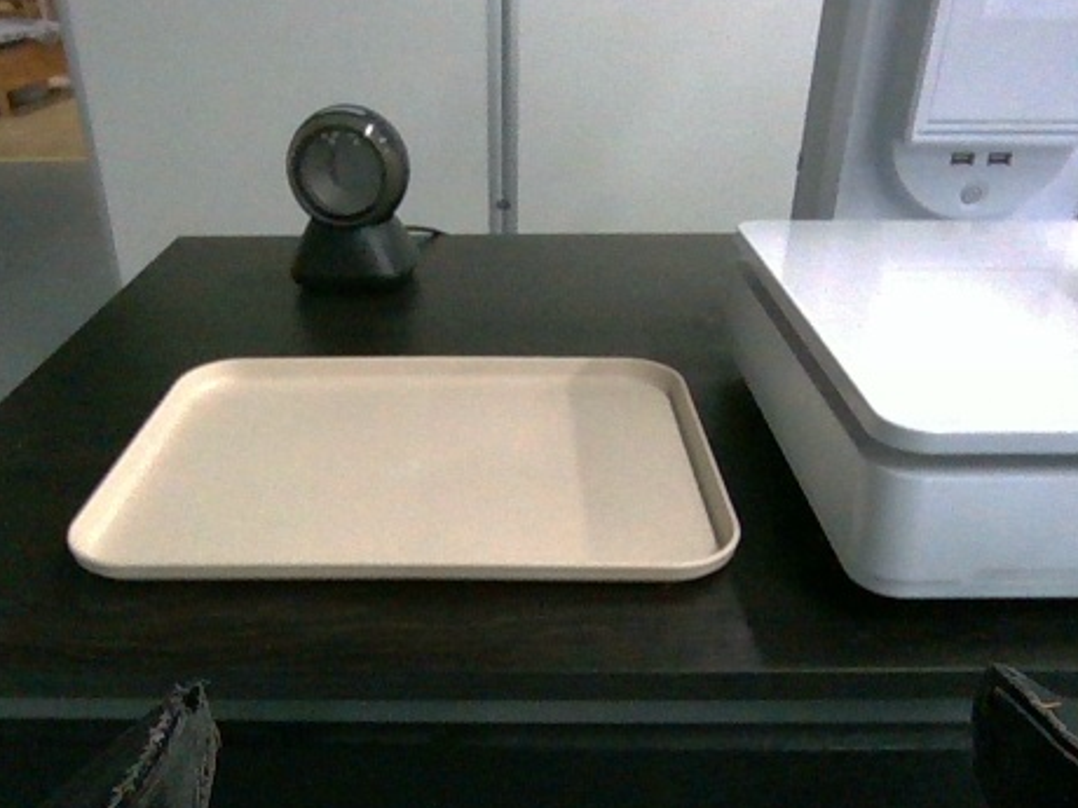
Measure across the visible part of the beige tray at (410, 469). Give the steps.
Real size ≈ 30.2 cm
Opposite edges: (111, 469), (715, 469)
Size in pixels = 715 - 111 = 604 px
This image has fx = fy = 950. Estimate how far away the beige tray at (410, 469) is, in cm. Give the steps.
Distance from the camera = focal length · real size / size in pixels = 950 · 30.2 / 604 = 47.5 cm
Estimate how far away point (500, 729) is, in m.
0.37
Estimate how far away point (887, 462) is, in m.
0.35
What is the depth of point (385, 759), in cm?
37.4
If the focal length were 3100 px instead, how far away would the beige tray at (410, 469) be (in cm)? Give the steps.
Distance from the camera = focal length · real size / size in pixels = 3100 · 30.2 / 604 = 155.0 cm
